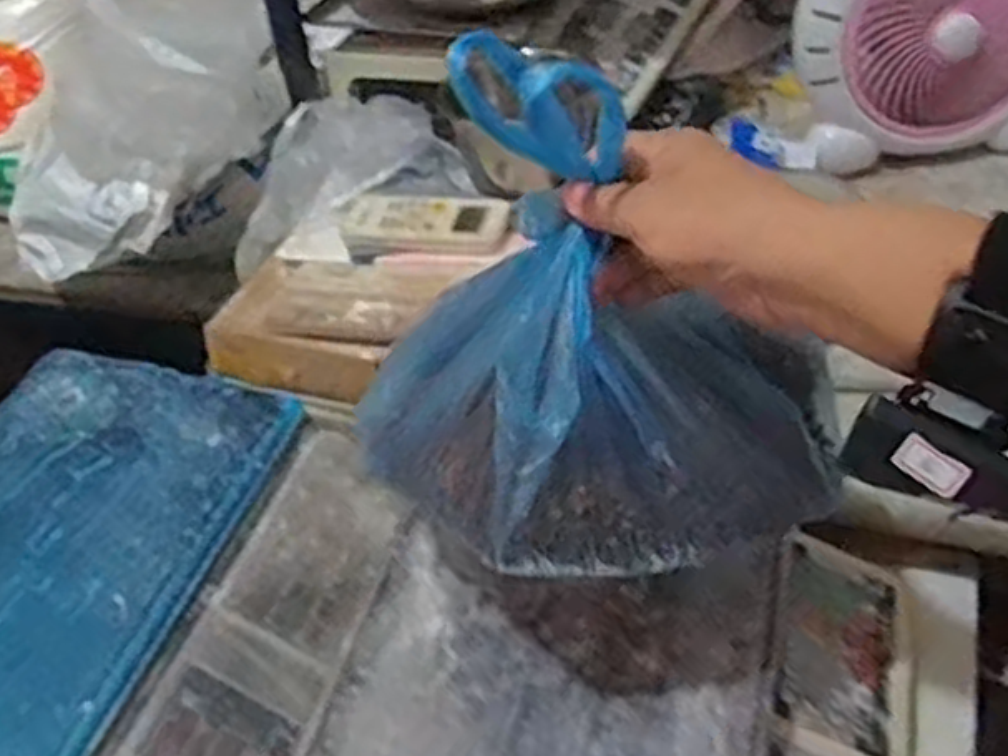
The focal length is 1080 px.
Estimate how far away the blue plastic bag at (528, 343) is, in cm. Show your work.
Edge pixels: (584, 62), (584, 579)
True size ≈ 22.8 cm
Apparent size = 579 − 62 = 517 px
Distance = focal length × true size / apparent size = 1080 × 22.8 / 517 = 47.6 cm
